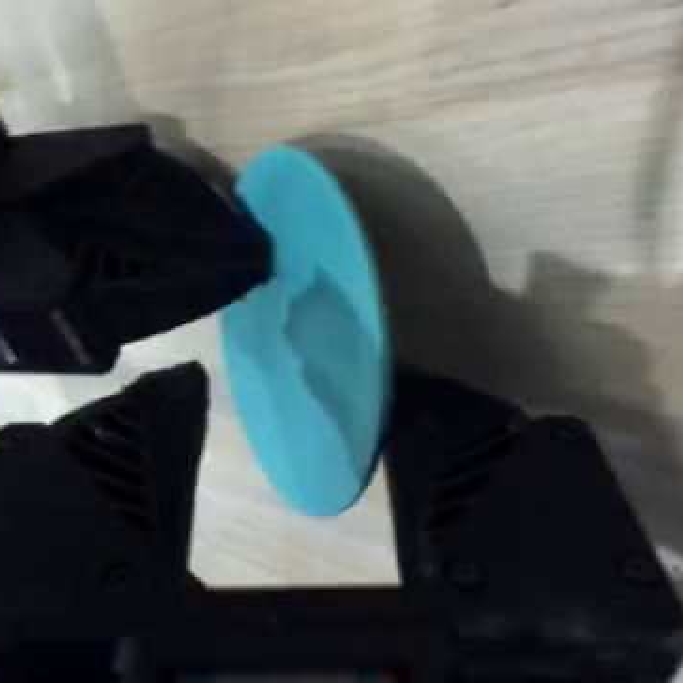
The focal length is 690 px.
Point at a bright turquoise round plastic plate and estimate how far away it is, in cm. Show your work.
Position in the image: (304, 329)
Edge pixels: (281, 149), (327, 514)
Span in pixels = √((327 - 281)² + (514 - 149)²) = 368 px
Physical span ≈ 10.6 cm
Depth = focal length × physical span / span in pixels = 690 × 10.6 / 368 = 19.9 cm
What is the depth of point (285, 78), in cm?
21.3
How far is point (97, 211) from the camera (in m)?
0.229
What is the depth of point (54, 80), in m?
0.307
